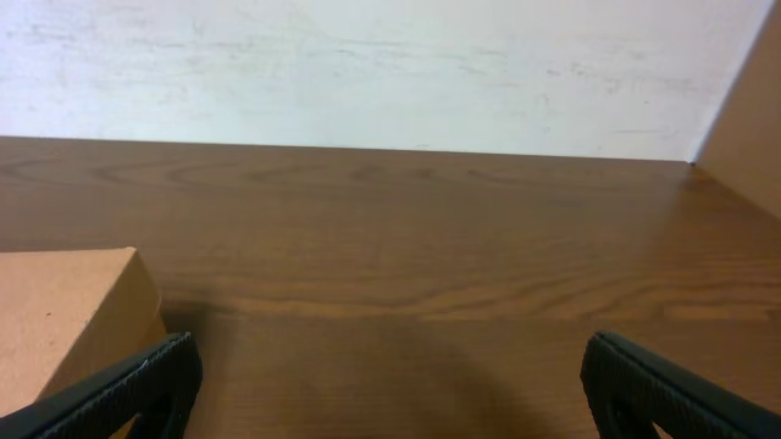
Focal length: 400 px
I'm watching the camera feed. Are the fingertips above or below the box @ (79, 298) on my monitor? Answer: below
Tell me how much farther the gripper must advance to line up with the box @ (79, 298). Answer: ~3.6 in
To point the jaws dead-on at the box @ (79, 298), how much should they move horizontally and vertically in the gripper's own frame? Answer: 6.2 in to the left, 1.9 in down
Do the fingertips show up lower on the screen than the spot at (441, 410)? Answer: no
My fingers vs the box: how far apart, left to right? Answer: 6.2 in to the left
